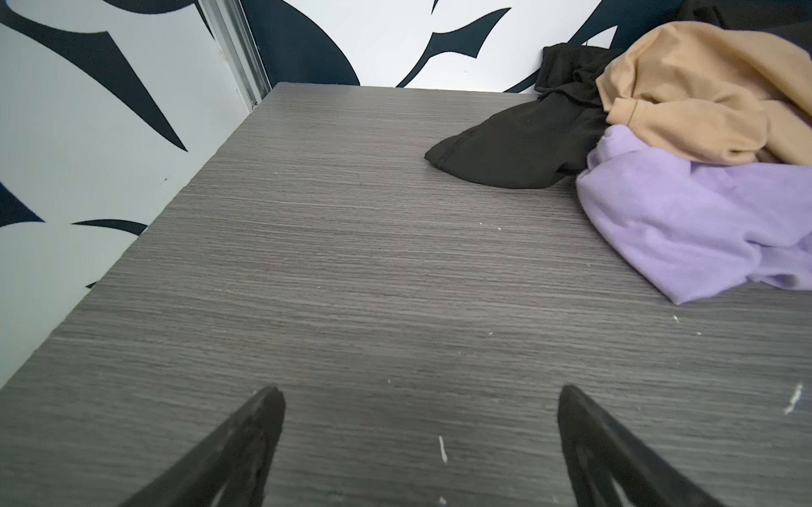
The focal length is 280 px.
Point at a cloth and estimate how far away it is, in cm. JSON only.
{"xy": [706, 226], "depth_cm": 17.7}
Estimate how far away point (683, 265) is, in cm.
18.2
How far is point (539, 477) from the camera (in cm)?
13.1
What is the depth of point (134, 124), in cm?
28.5
